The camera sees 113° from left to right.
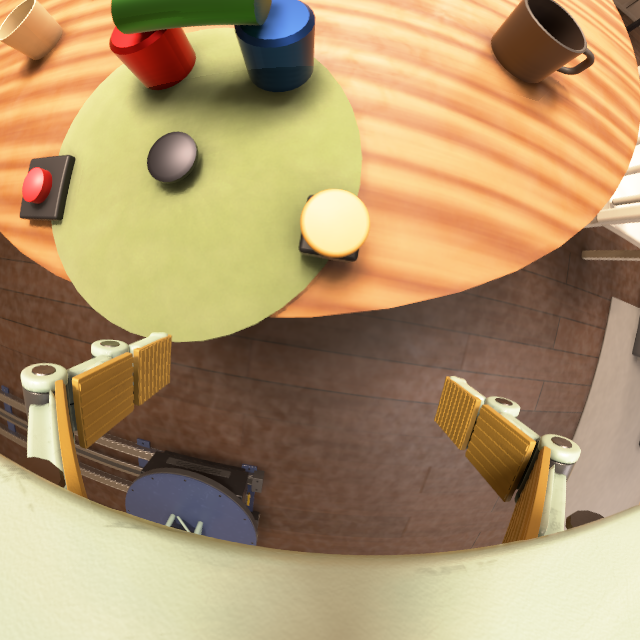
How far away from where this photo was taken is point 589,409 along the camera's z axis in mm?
1163

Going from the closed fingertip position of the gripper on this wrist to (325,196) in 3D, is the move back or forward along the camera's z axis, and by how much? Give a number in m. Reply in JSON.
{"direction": "forward", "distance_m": 0.028}

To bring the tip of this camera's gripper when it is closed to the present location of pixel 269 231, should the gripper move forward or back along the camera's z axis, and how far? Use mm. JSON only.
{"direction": "forward", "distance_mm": 89}

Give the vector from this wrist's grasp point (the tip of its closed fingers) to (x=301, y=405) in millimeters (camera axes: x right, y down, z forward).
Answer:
(-57, 261, 908)

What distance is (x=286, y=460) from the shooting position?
1138mm

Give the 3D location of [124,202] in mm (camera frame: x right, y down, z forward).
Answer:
(-200, -120, 274)

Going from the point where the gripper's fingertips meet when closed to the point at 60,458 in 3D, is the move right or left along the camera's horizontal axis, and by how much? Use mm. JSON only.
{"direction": "left", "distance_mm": 55}

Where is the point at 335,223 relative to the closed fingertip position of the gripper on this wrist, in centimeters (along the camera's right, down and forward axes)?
(1.9, -10.9, 3.1)

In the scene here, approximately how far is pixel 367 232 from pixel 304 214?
4.8cm

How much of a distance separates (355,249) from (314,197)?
0.049 m

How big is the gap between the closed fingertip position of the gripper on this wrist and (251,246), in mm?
150

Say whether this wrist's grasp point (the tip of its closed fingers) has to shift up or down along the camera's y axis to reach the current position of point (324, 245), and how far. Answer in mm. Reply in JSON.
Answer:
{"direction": "up", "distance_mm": 92}

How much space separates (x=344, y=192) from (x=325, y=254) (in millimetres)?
49

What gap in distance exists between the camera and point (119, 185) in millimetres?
271

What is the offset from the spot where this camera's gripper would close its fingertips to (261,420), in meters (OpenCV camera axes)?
(-0.202, 0.322, 0.913)

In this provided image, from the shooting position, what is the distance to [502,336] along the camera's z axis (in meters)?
1.095

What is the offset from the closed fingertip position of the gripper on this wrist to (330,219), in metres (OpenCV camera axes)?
(0.015, -0.111, 0.031)

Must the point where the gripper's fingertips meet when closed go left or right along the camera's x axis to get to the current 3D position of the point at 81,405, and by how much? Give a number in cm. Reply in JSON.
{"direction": "left", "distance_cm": 8.6}

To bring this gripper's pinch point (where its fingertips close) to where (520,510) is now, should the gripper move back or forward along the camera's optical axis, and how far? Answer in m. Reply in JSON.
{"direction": "back", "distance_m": 0.114}

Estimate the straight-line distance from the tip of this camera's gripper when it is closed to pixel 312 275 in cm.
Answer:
12.7
